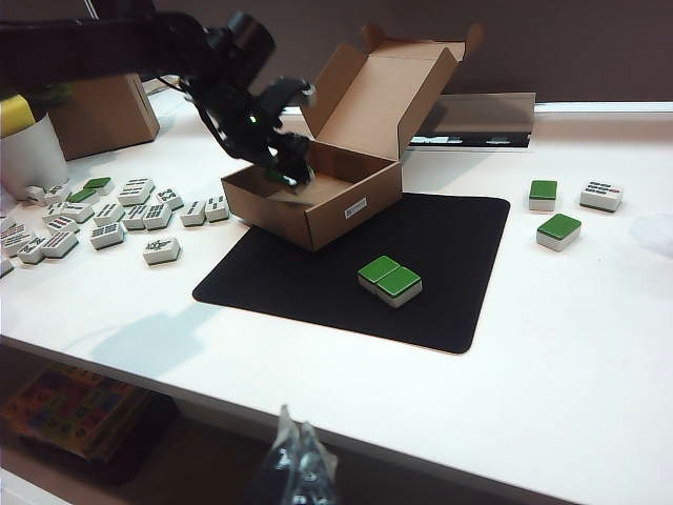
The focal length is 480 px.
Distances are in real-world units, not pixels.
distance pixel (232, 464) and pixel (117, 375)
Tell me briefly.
I'd say 0.810m.
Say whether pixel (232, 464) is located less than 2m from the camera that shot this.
Yep
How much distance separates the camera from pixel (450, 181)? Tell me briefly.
That's 0.751m.
